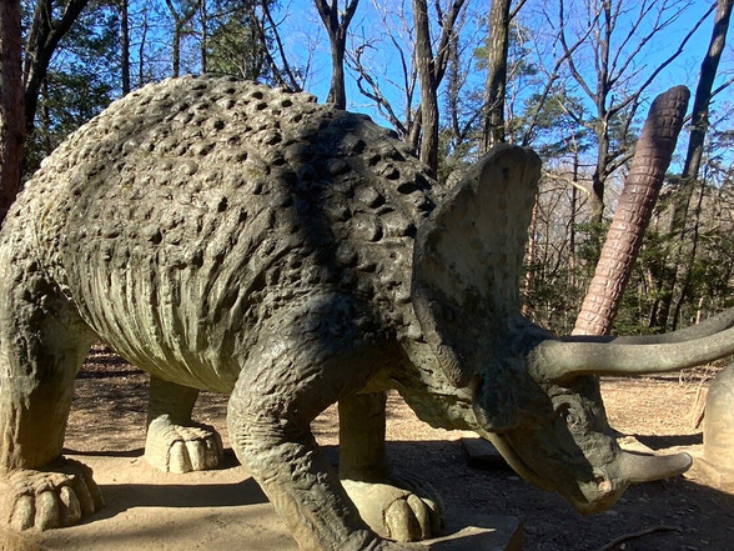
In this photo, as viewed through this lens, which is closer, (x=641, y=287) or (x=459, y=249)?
(x=459, y=249)

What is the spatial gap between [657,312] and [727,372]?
7.89 m

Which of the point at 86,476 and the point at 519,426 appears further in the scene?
the point at 86,476

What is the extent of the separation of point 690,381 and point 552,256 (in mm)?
6592

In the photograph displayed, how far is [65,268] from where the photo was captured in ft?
7.46

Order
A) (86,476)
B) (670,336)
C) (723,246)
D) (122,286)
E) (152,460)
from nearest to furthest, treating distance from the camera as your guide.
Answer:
(670,336) < (122,286) < (86,476) < (152,460) < (723,246)

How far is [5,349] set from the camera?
2.42 metres

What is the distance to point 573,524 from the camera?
12.0ft

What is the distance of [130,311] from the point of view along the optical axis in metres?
2.15

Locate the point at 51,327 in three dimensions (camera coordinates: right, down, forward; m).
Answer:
(-1.22, 0.20, 2.42)

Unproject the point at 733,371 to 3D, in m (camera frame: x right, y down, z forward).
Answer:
(2.66, 0.72, 4.97)

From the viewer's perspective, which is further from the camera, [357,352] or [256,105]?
[256,105]

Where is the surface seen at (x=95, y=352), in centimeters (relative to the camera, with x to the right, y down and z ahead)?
(-404, 115, 932)

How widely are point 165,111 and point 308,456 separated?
4.29ft

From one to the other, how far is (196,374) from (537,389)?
1.15 m

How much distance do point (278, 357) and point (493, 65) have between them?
7.29 meters

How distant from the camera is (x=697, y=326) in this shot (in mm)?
1714

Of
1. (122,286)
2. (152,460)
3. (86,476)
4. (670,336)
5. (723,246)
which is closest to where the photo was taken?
(670,336)

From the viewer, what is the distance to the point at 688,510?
4.21 metres

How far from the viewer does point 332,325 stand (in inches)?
73.2

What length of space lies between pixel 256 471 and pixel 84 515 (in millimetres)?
1131

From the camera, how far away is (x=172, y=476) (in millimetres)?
3094

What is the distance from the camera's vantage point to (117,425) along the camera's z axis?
5066 mm
